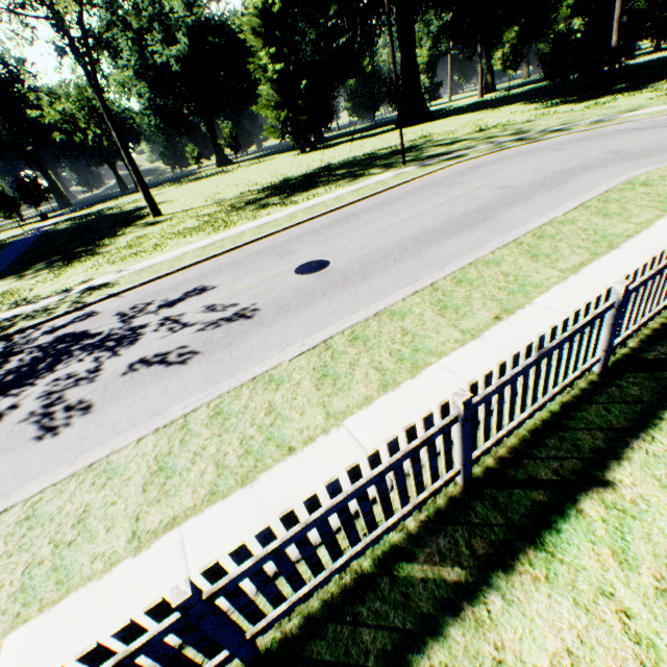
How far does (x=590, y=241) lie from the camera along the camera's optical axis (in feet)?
23.5

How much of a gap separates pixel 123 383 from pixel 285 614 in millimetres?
5877

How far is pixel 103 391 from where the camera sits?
6.85 metres

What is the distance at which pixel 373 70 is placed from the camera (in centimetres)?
7600

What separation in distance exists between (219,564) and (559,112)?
33.5 metres

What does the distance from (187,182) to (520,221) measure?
189ft

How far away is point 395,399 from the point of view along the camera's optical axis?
469 cm

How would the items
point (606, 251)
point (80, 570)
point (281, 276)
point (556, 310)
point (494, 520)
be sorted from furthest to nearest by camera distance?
point (281, 276), point (606, 251), point (556, 310), point (80, 570), point (494, 520)

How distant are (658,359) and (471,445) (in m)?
3.18

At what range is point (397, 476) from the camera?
117 inches

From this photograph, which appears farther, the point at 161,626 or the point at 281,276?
the point at 281,276

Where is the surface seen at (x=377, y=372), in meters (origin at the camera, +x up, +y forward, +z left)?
(-0.61, 5.23, -0.70)

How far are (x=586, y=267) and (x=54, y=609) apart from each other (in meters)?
9.17

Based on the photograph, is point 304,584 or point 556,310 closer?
point 304,584

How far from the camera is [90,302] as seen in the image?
11.8m

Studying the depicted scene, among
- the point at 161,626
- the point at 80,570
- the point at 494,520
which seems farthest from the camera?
the point at 80,570

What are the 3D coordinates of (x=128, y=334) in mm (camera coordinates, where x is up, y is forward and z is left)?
(-14, 8961, 5503)

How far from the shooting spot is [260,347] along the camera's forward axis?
6.88 meters

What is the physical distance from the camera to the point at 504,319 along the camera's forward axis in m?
5.62

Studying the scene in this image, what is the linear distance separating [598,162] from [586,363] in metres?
12.0

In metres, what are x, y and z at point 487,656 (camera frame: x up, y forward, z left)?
(-2.41, 2.49, -1.15)

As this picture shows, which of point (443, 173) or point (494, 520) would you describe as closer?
point (494, 520)

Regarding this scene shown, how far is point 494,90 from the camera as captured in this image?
64.6 metres
